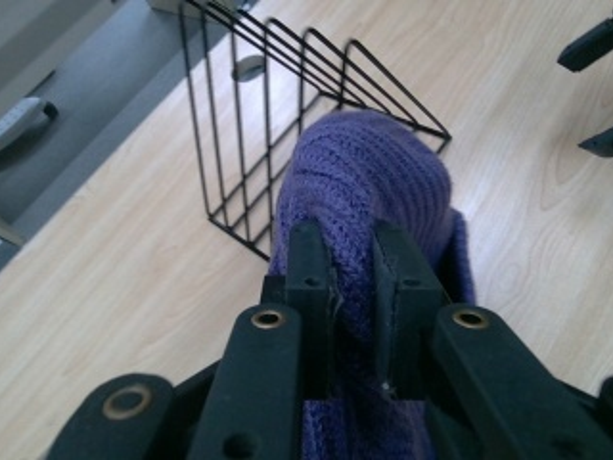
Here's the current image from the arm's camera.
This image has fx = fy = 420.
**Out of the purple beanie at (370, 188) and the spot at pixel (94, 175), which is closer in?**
purple beanie at (370, 188)

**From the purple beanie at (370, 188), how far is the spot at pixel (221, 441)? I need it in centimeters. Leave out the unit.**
8.0

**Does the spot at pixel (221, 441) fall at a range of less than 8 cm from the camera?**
Yes.

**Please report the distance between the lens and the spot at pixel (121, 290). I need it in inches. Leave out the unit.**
16.3

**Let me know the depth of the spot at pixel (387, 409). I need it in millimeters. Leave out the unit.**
97

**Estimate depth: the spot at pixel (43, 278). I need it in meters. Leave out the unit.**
0.453

